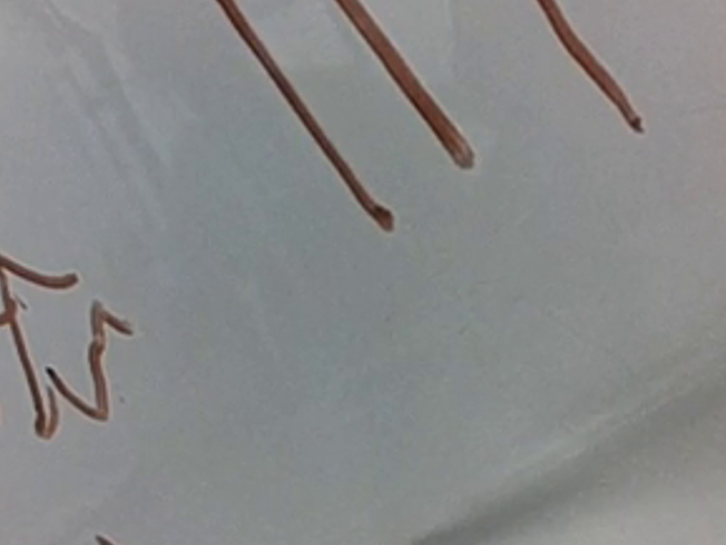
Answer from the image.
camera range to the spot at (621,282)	12 cm
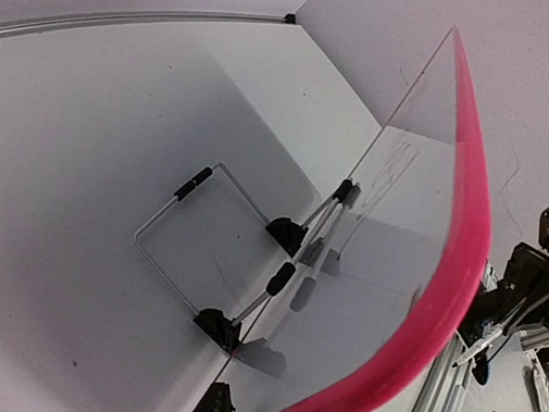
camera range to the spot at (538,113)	63 cm
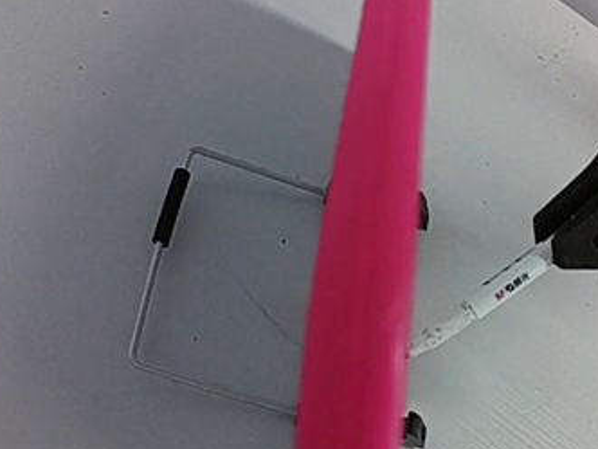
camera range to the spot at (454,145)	49 cm
